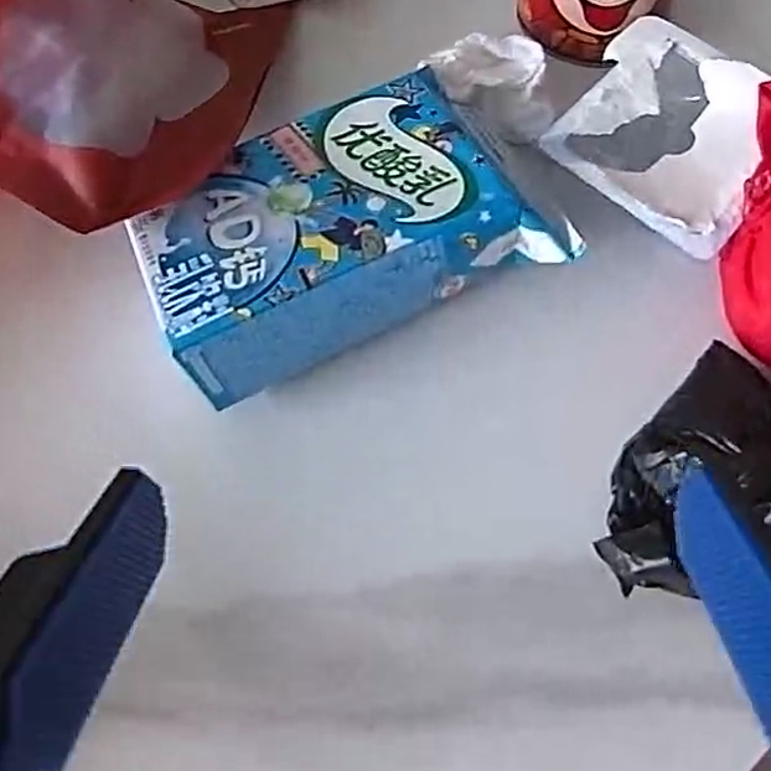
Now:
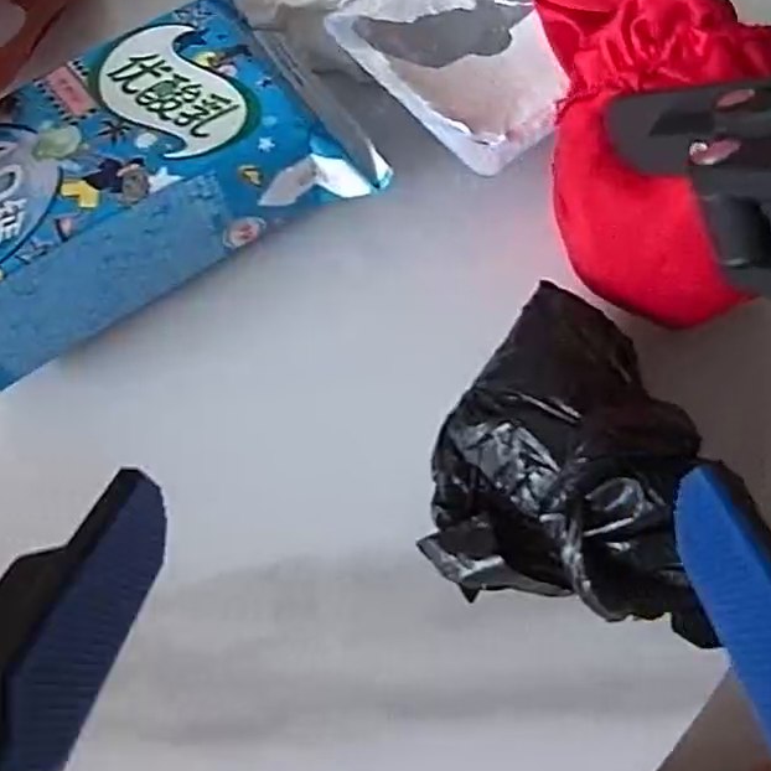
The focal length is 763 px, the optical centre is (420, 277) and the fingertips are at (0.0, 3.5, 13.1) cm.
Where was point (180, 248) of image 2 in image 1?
[401, 299]
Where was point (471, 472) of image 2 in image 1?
[645, 489]
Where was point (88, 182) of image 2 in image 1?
[326, 237]
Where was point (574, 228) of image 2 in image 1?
[758, 306]
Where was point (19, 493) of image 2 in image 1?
[228, 505]
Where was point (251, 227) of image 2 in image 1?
[458, 283]
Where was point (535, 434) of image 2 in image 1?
[704, 462]
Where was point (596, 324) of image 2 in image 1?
[754, 379]
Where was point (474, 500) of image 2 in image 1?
[645, 512]
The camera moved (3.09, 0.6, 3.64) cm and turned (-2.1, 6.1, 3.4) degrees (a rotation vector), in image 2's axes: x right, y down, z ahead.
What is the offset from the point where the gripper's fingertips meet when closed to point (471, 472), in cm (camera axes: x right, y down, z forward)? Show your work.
Same point in image 1: (645, 489)
Lens distortion: too large to triangulate
Estimated depth ~ 16.2 cm
Right of the camera ~ 1.1 cm
Down from the camera ~ 4.3 cm
From the fingertips = (right, down, depth) - fingertips = (1.1, 4.3, 16.2) - (0.0, 3.5, 13.1) = (1.1, 0.8, 3.1) cm
Would the fingertips close on that exact spot? no
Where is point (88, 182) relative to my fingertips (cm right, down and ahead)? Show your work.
Same point in image 1: (326, 237)
Lens distortion: too large to triangulate
Estimated depth ~ 17.1 cm
Right of the camera ~ -8.0 cm
Down from the camera ~ -2.3 cm
From the fingertips = (right, down, depth) - fingertips = (-8.0, -2.3, 17.1) - (0.0, 3.5, 13.1) = (-8.0, -5.8, 4.0) cm
Would the fingertips close on that exact spot? no
